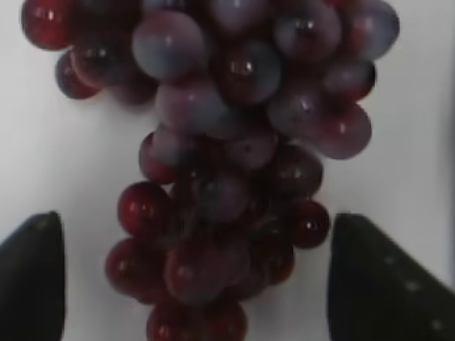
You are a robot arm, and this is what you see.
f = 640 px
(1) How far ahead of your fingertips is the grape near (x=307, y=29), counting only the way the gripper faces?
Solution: 8.4 cm in the pointing direction.
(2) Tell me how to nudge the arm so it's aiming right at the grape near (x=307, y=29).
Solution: Needs 3.3 cm to the right and 2.3 cm up to point at the grape near (x=307, y=29).
